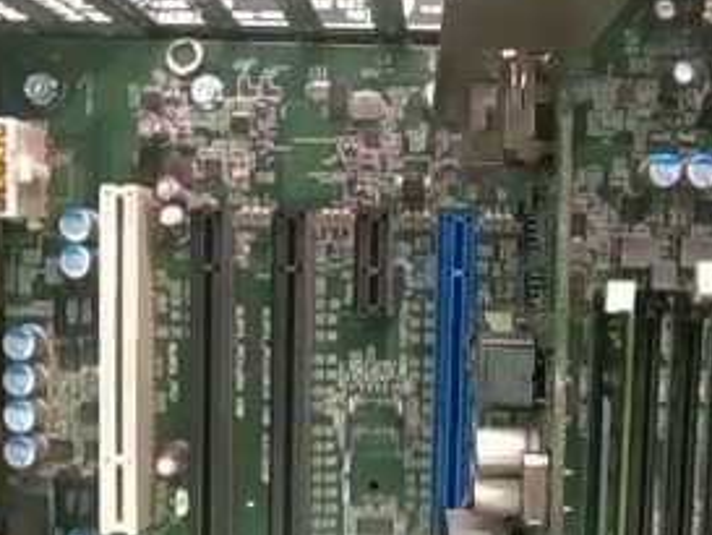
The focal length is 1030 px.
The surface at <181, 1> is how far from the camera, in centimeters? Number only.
23.4
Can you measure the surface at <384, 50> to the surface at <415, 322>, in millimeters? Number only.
68
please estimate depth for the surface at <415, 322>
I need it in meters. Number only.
0.261
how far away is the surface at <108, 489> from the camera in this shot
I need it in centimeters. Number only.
25.2
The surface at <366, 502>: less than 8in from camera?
no
